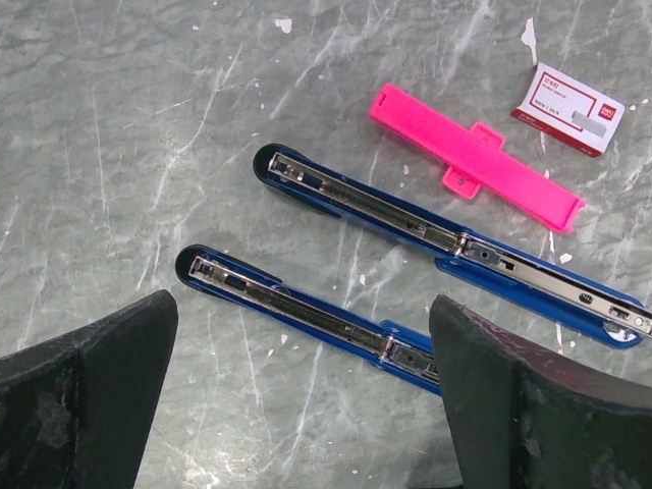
The range from the camera to point (x=575, y=418) is 6.4 cm.
The distance from the camera to point (x=517, y=22) is 32.1 cm.
Point (x=200, y=145) lies at roughly 30.6 cm from the camera.
Point (x=517, y=22) and point (x=575, y=418) sit about 33.3 cm from each other.
Point (x=530, y=151) lies at roughly 31.5 cm from the camera.
From point (x=184, y=250) to point (x=200, y=145) it is 7.6 cm.
